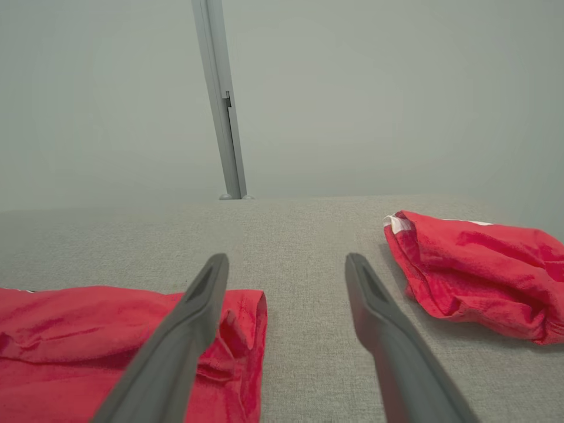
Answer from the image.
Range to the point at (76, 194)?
87.4 centimetres
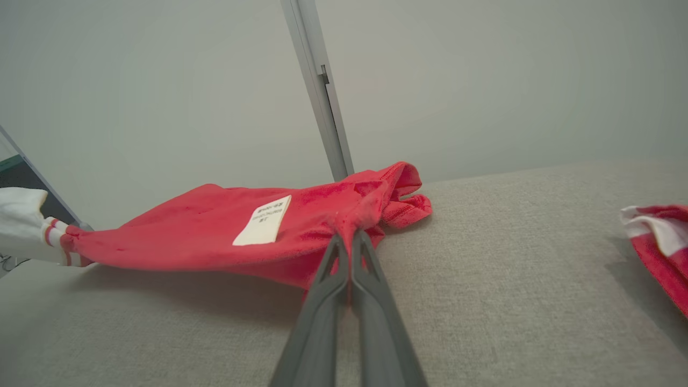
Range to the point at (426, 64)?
48.8 centimetres
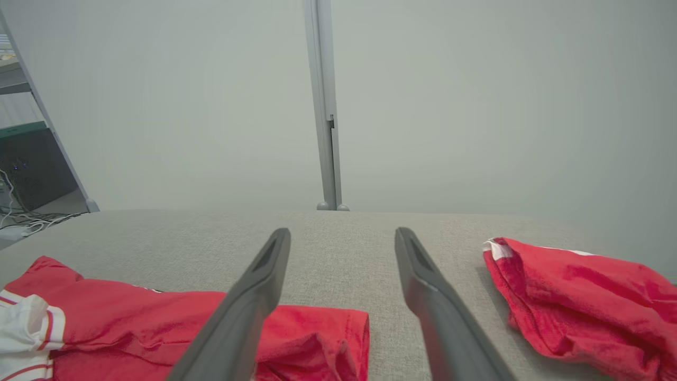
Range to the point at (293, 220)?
46.1 centimetres
